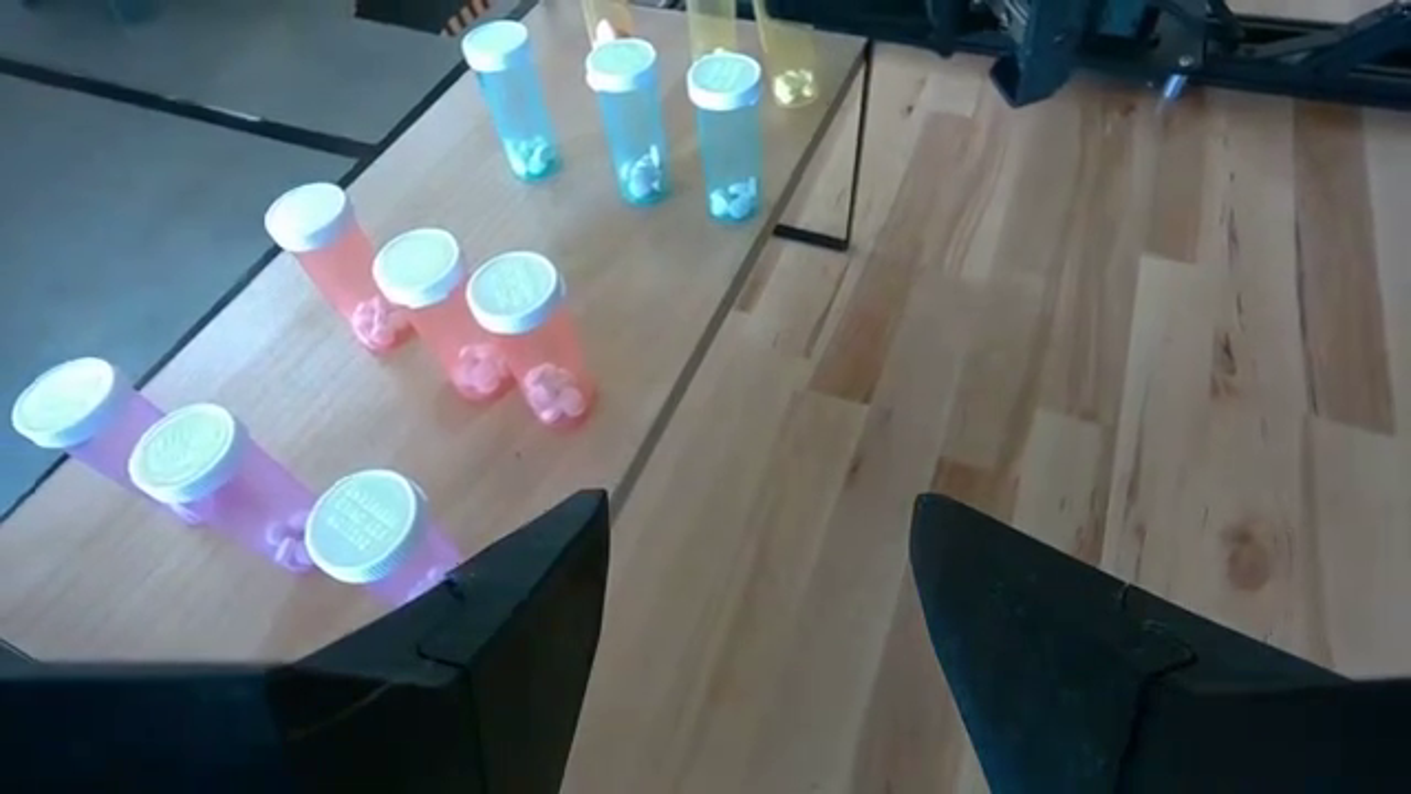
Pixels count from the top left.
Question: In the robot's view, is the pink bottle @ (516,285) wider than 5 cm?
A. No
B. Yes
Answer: A

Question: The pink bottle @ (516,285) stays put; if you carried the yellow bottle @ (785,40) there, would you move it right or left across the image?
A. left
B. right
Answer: A

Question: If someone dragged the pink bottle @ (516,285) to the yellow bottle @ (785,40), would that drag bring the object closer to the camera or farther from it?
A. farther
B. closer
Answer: A

